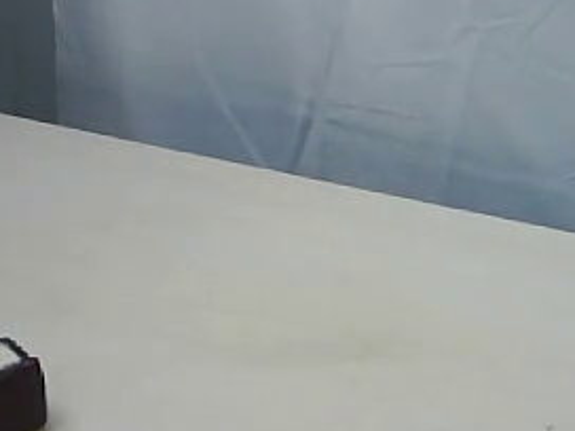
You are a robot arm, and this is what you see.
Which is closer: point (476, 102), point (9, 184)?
Point (9, 184) sits closer.
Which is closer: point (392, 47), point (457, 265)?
Point (457, 265) sits closer.
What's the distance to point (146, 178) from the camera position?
Maybe 68.6 centimeters.
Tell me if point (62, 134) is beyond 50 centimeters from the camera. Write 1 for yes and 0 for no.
1
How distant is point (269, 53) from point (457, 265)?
About 23.8 centimeters.
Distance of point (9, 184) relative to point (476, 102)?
33.1 centimeters or so.
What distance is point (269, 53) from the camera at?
Roughly 77.6 centimeters.
